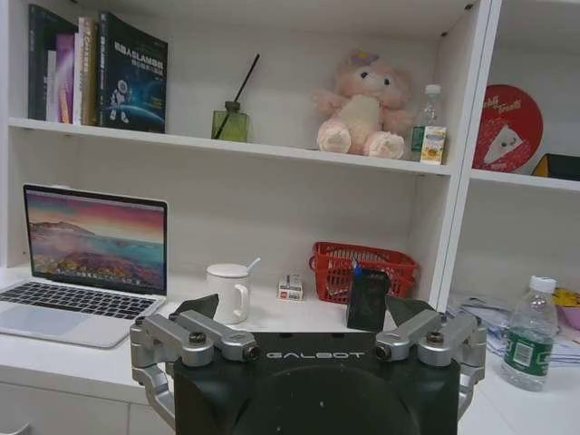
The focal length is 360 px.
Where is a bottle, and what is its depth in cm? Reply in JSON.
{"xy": [527, 331], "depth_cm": 53.2}
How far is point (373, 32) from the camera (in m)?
0.856
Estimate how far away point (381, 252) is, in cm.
94.1
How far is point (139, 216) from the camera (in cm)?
66.3
